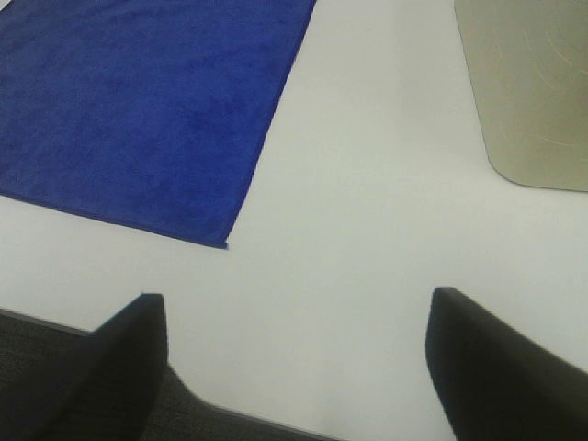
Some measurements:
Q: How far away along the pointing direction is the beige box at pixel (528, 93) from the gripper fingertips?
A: That'd be 25.7 cm.
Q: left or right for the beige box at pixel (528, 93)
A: I'm going with right.
